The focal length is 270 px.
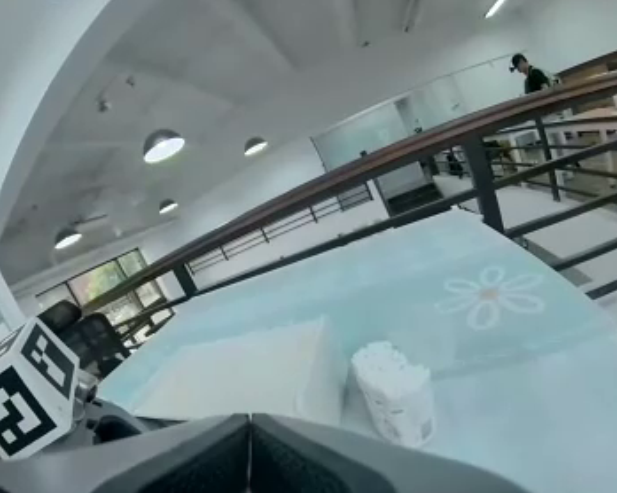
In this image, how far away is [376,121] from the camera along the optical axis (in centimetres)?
659.8

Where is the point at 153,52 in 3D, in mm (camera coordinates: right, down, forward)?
(-1932, -2727, 2869)

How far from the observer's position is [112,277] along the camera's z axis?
5416 mm

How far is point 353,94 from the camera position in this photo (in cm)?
600.1

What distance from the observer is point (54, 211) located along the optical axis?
3.85m

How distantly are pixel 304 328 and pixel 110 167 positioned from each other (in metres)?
5.83

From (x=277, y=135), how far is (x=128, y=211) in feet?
13.13

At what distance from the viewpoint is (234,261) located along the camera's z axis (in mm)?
6425

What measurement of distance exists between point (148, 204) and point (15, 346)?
6.81 meters

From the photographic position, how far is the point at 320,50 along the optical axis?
16.850 ft

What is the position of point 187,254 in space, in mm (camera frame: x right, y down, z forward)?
(-560, 30, 1158)

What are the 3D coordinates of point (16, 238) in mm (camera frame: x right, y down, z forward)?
(-5416, -341, 3248)

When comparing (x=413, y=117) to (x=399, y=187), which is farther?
(x=399, y=187)

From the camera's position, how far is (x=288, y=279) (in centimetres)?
79.9

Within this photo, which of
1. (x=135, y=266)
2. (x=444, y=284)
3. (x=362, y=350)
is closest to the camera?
(x=362, y=350)

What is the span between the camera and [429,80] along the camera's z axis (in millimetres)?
5795

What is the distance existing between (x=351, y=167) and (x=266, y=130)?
6138 millimetres

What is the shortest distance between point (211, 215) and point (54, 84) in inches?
240.36

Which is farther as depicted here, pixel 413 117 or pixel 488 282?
pixel 413 117

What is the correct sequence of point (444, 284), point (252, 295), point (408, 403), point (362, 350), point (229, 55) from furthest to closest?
point (229, 55) → point (252, 295) → point (444, 284) → point (362, 350) → point (408, 403)

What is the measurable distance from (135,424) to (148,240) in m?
7.70

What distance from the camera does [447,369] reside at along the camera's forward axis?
27.0 centimetres

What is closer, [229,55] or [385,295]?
[385,295]
